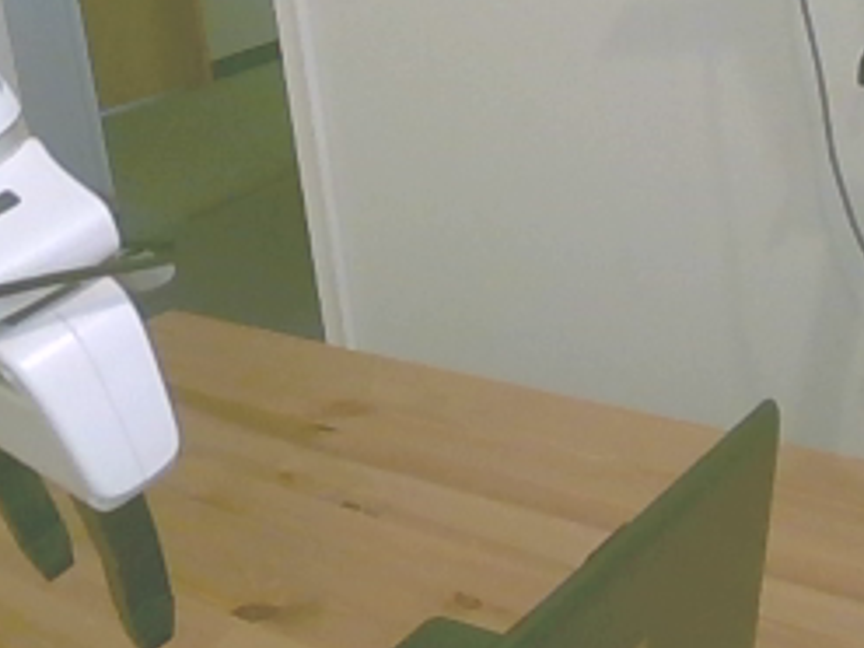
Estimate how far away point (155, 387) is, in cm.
50.0
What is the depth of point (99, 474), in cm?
48.8
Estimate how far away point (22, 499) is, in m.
0.62
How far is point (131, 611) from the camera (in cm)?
56.2
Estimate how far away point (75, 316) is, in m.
0.49
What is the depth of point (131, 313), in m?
0.50
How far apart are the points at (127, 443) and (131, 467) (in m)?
0.009
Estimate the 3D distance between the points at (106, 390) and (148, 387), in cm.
1.7
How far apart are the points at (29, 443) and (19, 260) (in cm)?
9.0
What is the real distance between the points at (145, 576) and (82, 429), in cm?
11.1
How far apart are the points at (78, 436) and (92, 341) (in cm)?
3.3
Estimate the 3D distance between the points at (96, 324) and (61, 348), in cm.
1.6
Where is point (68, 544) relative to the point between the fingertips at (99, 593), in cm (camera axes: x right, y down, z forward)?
-2.2, -1.3, 3.2
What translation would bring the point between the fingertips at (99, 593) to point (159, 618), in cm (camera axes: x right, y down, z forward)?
3.3, -0.1, -3.6
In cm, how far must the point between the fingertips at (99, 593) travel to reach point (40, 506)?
5.1
